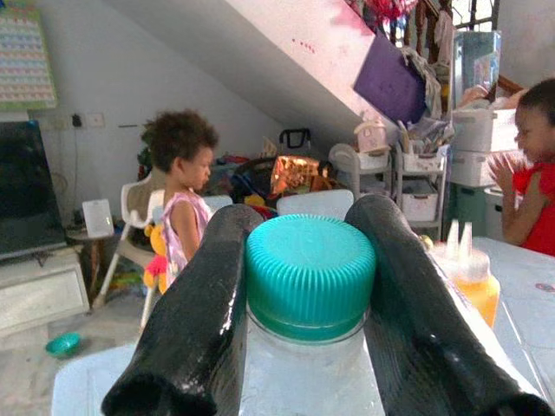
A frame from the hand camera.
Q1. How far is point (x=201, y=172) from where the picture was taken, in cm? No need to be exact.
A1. Roughly 107 centimeters.

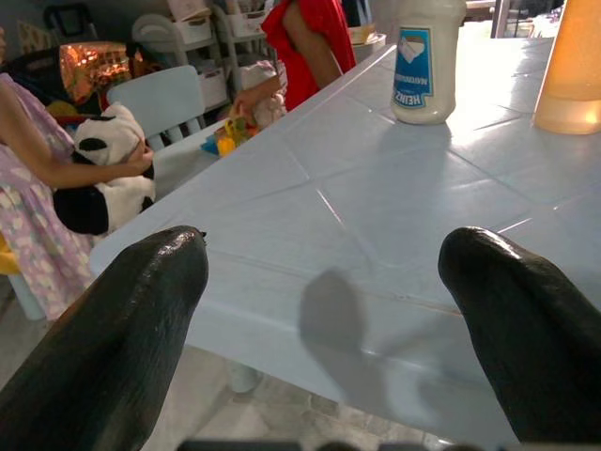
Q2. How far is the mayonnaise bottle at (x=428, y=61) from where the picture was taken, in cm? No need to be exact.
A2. Roughly 33 centimeters.

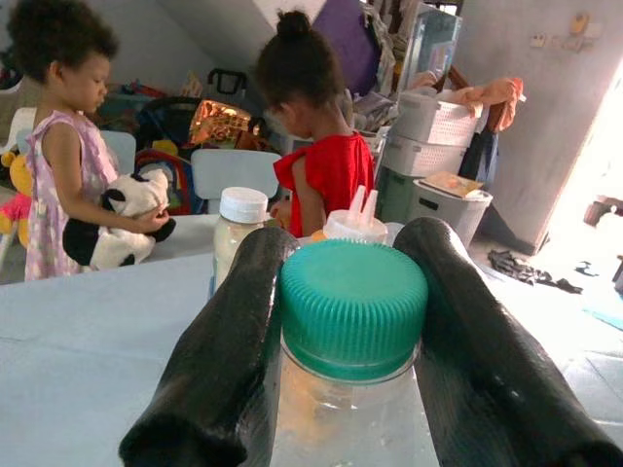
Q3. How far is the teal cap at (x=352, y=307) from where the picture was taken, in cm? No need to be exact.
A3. Roughly 7 centimeters.

